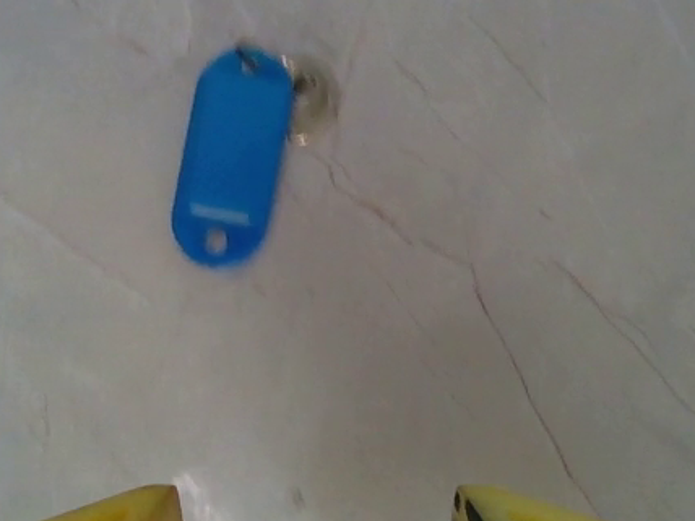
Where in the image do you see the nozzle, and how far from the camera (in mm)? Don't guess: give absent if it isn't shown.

absent

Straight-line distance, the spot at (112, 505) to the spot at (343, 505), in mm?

About 61 mm

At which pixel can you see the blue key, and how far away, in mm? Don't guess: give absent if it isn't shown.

(229, 163), 136 mm

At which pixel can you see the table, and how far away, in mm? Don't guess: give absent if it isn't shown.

(604, 132), 128 mm

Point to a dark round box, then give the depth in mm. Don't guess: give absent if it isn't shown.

absent

